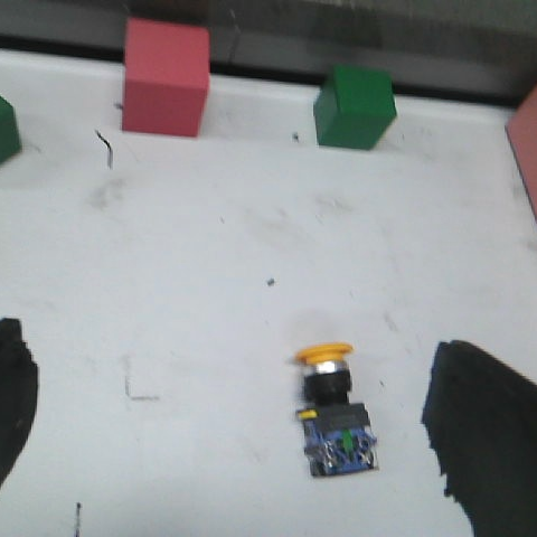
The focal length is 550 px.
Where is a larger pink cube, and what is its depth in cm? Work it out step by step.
Location: (166, 53)
Edge pixels: (164, 134), (168, 23)
Span in pixels = sqrt((168 - 164)^2 + (134 - 23)^2) = 111 px
Real span ≈ 7.8 cm
Depth = focal length * real span / span in pixels = 550 * 7.8 / 111 = 38.6 cm
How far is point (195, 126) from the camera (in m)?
0.416
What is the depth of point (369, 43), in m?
0.440
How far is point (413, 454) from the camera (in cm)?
35.7
